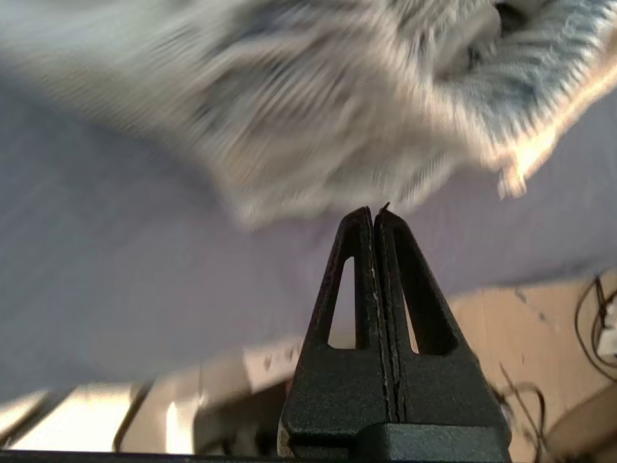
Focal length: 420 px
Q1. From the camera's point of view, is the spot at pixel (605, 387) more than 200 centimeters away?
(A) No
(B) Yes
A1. A

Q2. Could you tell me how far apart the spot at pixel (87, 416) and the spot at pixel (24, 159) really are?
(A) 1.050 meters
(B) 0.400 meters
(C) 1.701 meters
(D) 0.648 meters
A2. D

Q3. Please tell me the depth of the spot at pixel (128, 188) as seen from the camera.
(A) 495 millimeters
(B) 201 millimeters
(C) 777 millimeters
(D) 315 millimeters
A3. B

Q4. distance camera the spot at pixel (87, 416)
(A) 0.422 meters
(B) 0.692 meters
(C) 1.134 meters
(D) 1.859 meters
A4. B

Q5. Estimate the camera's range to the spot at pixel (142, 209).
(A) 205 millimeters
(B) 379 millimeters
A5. A

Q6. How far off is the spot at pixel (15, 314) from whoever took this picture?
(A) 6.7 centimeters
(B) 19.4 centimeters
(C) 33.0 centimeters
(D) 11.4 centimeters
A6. B

